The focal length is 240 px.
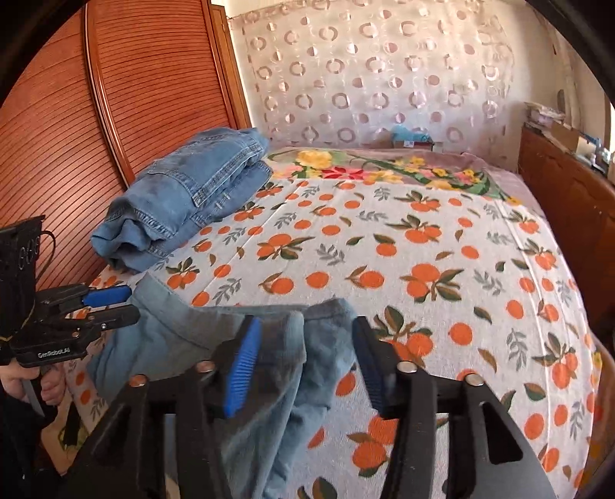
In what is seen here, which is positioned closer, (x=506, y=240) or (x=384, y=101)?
(x=506, y=240)

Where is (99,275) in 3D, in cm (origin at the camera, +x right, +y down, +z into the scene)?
(-37.4, 2.2, 31.6)

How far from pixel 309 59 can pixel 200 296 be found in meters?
2.083

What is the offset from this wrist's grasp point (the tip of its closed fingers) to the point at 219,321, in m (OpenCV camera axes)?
(-0.069, 0.010, 0.049)

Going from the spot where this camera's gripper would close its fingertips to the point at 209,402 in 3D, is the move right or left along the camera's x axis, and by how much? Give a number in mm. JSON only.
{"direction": "left", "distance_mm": 31}

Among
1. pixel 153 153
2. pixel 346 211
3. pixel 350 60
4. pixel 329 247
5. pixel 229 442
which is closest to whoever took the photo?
pixel 229 442

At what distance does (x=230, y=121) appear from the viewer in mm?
1098

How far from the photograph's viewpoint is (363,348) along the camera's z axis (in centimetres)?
9.2

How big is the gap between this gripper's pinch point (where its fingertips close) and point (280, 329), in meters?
0.026

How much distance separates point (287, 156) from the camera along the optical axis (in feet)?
4.065

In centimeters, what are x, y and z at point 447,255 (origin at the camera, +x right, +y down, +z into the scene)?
(14.6, -0.7, 21.2)

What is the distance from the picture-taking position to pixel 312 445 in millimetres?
117

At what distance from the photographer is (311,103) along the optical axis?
1714 millimetres

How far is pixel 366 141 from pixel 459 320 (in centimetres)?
198.8

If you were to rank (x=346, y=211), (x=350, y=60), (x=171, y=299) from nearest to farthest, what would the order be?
(x=171, y=299), (x=346, y=211), (x=350, y=60)

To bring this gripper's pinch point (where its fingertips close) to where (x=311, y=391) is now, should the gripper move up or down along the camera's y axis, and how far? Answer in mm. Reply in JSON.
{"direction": "down", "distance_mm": 43}

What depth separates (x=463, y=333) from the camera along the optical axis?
151 mm

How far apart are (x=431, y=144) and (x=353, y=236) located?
173.3 centimetres

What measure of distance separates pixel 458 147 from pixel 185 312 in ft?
6.880

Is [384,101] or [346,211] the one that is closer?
[346,211]

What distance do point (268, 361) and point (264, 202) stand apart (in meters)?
0.273

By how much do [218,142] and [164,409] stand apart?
354 mm

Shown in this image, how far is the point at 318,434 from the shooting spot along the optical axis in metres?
0.123

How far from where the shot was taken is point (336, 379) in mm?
137

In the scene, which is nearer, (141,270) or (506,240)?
(506,240)

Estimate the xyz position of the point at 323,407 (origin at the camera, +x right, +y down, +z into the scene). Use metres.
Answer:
(0.012, 0.090, 0.130)

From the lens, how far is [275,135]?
2.027 m
